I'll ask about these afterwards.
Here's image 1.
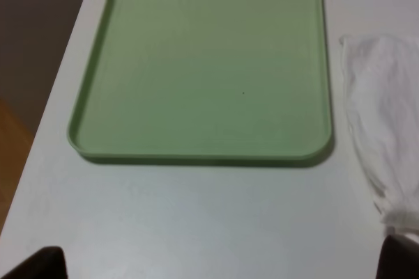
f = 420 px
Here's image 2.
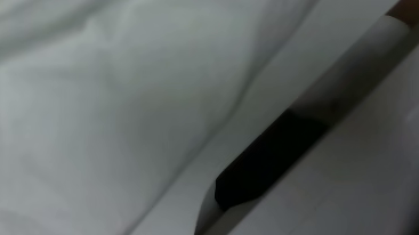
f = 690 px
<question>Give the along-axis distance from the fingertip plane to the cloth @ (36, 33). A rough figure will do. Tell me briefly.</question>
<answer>20cm or so.</answer>
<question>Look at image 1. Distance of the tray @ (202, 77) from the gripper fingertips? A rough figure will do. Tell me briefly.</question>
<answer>roughly 35cm</answer>
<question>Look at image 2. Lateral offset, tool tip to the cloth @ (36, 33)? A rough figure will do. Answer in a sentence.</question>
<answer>It's 4cm to the left.</answer>
